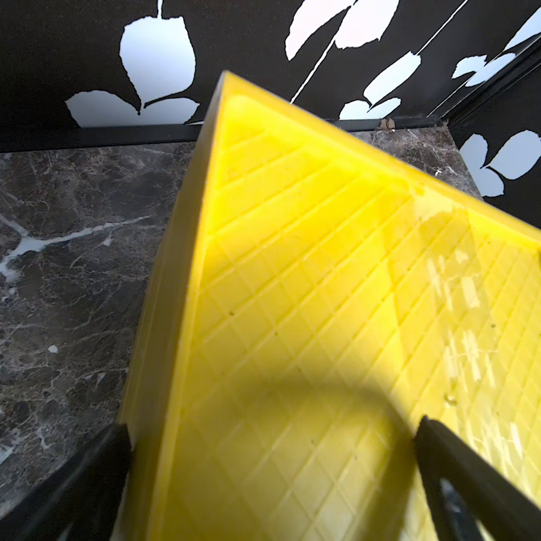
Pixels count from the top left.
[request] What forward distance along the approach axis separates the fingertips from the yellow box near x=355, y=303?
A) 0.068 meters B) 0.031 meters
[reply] B) 0.031 meters
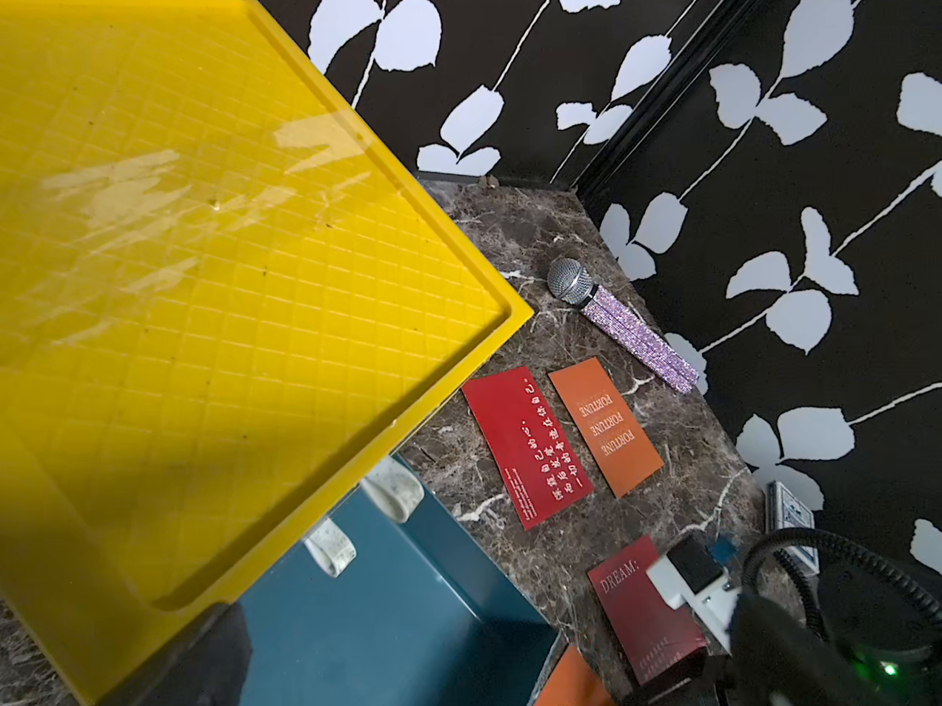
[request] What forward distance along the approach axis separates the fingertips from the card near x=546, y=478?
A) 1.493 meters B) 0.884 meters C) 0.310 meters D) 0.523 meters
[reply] C) 0.310 meters
